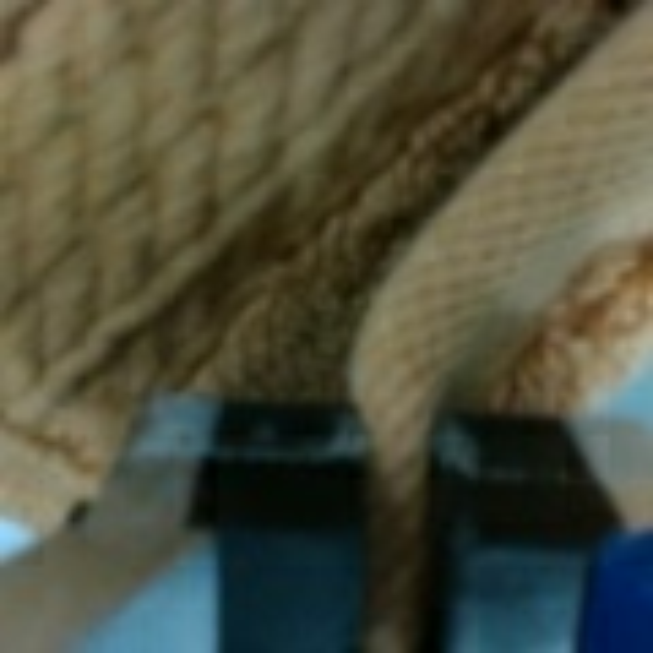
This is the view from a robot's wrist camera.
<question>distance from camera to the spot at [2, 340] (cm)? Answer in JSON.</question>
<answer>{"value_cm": 10.3}</answer>
